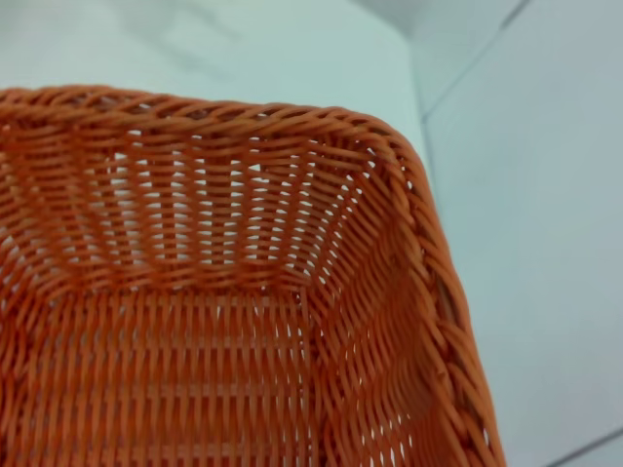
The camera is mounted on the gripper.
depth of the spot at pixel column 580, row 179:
39 centimetres
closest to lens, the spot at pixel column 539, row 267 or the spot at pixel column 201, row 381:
The spot at pixel column 201, row 381
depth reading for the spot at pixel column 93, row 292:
34 centimetres
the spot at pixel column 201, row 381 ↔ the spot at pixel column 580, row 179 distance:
27 centimetres
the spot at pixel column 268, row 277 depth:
37 centimetres
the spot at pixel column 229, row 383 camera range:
33 centimetres
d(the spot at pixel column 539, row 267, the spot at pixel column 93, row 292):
28 centimetres
